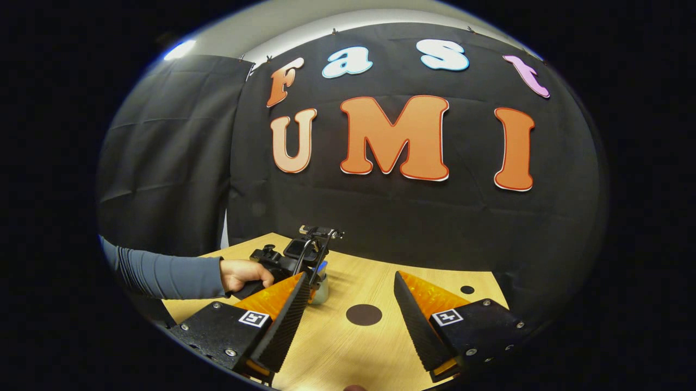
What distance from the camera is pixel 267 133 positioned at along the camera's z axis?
766mm

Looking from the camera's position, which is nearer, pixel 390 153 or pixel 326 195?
pixel 390 153

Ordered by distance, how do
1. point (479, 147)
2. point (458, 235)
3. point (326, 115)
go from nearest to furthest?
1. point (479, 147)
2. point (458, 235)
3. point (326, 115)

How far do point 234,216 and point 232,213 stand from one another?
2.4 cm

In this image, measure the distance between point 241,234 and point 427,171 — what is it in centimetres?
102.2

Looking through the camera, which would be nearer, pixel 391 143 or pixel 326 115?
pixel 391 143

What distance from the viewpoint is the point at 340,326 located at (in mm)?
300

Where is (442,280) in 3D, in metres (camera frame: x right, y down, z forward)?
(0.304, 0.298, 0.456)

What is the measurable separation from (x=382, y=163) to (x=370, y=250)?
0.363 m

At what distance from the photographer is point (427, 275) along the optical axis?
0.501 m

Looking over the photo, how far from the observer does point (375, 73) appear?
0.445 meters

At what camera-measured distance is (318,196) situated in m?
0.677

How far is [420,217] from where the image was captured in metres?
0.515

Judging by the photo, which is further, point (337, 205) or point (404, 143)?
point (337, 205)

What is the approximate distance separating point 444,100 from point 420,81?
0.110m

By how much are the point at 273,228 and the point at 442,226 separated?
0.822 m

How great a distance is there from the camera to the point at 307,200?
71.1 cm

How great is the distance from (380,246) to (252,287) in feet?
1.599

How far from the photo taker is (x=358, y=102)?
500 mm

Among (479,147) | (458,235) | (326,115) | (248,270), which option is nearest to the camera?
(248,270)

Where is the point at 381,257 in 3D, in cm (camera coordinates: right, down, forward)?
(12.0, 24.1, 61.5)

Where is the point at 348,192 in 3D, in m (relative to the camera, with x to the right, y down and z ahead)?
(-0.005, -0.033, 0.611)

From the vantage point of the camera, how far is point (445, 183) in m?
0.450
